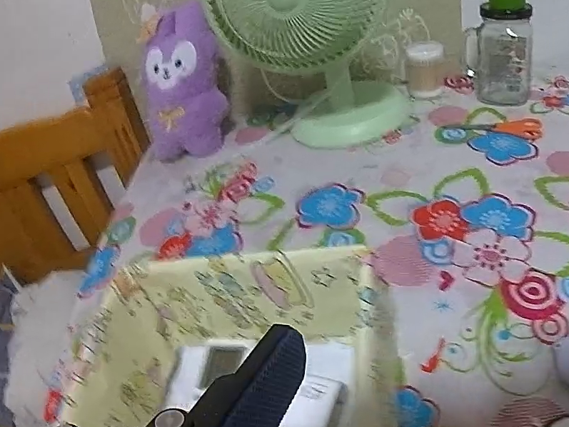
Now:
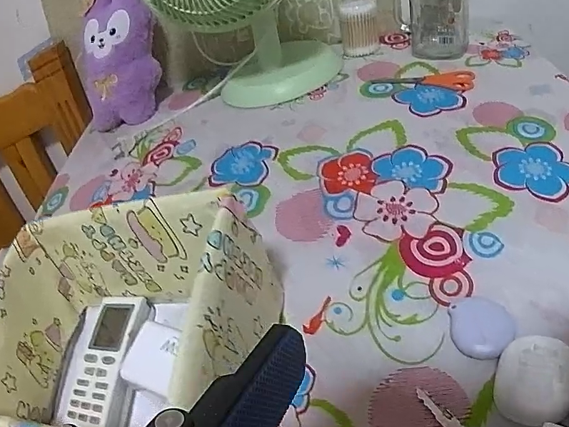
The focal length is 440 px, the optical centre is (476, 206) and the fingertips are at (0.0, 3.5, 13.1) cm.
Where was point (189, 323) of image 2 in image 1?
[357, 374]
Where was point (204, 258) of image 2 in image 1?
[362, 314]
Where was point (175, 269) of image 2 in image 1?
[297, 315]
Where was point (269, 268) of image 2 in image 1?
[390, 313]
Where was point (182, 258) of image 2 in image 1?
[308, 306]
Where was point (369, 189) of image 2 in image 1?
[462, 236]
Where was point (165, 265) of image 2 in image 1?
[287, 311]
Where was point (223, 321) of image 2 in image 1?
[382, 370]
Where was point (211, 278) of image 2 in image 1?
[372, 332]
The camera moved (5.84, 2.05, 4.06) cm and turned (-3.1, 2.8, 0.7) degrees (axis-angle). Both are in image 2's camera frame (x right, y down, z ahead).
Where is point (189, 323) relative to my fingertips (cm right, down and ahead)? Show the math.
In image 1: (357, 374)
Lens distortion: too large to triangulate
Estimated depth ≈ 15.2 cm
Right of the camera ≈ -12.1 cm
Down from the camera ≈ 4.9 cm
Offset = (right, down, depth) − fingertips = (-12.1, 4.9, 15.2) − (0.0, 3.5, 13.1) = (-12.1, 1.4, 2.1) cm
Between the fingers? no
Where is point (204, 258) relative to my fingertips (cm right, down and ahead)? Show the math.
In image 1: (362, 314)
Lens distortion: too large to triangulate
Estimated depth ≈ 17.8 cm
Right of the camera ≈ -12.8 cm
Down from the camera ≈ 2.5 cm
Offset = (right, down, depth) − fingertips = (-12.8, 2.5, 17.8) − (0.0, 3.5, 13.1) = (-12.8, -1.0, 4.7) cm
Between the fingers? no
